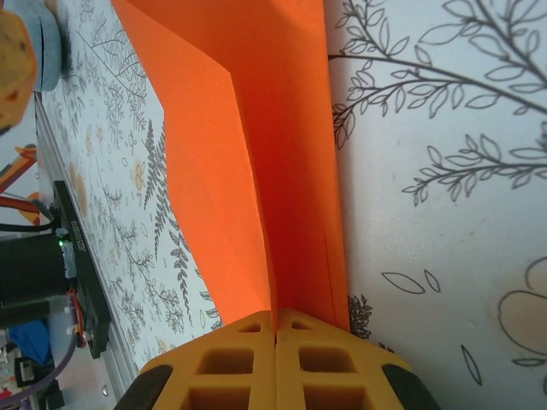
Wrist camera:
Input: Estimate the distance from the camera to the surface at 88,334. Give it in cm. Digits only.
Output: 29.2
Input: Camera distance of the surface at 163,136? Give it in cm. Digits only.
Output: 15.3
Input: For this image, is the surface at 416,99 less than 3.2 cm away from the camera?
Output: no
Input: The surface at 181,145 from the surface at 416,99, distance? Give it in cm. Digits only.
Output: 8.9
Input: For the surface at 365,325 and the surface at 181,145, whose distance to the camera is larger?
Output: surface at 181,145
